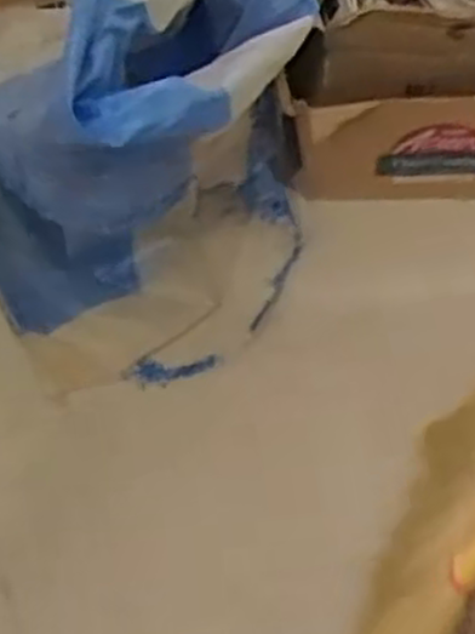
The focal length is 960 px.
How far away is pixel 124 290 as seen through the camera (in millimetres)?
1184

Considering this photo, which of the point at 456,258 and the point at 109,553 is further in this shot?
the point at 456,258

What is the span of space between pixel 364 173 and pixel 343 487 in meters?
0.378

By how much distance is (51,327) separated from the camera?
1.172m

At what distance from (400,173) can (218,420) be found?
14.69 inches

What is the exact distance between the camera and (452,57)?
1044mm

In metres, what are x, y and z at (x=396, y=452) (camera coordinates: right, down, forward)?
(0.186, 0.158, 1.107)

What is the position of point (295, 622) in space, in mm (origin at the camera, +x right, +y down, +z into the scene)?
(64, 336, 1059)

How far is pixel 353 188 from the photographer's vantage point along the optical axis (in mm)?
1186

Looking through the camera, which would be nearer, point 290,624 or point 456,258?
point 290,624

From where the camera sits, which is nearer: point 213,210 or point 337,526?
point 337,526

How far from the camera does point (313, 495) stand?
1.089 meters

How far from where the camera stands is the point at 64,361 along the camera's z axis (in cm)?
117.7

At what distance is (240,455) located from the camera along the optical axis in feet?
3.557

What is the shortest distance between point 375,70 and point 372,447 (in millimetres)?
433

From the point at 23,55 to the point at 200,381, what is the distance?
425 millimetres

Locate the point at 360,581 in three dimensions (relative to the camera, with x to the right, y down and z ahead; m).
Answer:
(0.139, 0.297, 1.073)

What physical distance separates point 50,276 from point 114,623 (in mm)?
404

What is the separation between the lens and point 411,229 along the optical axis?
46.85 inches

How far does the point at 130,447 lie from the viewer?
1070 millimetres

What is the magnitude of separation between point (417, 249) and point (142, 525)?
467mm
